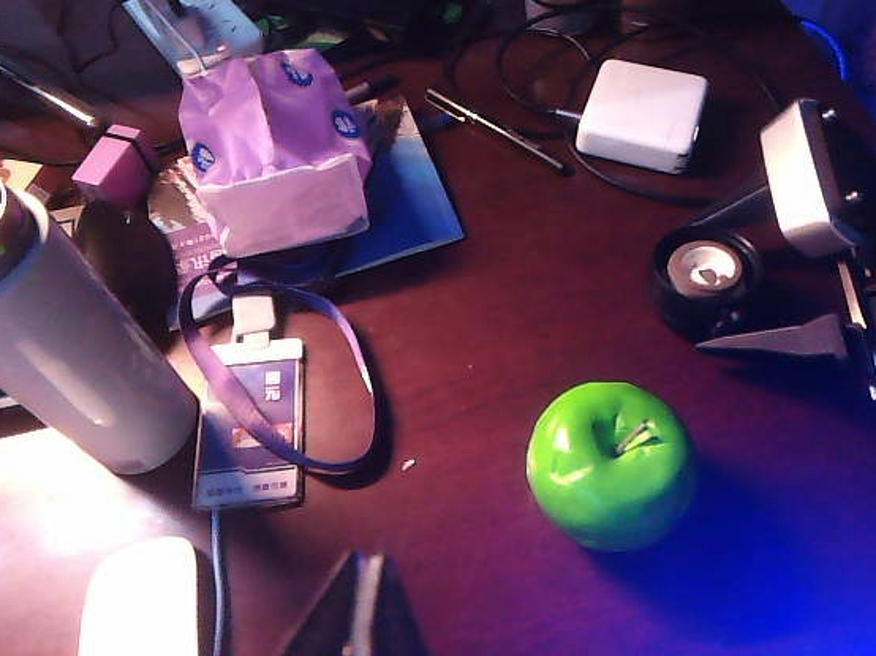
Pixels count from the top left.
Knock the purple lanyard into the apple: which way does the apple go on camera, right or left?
right
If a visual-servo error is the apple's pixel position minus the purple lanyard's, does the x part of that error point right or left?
right
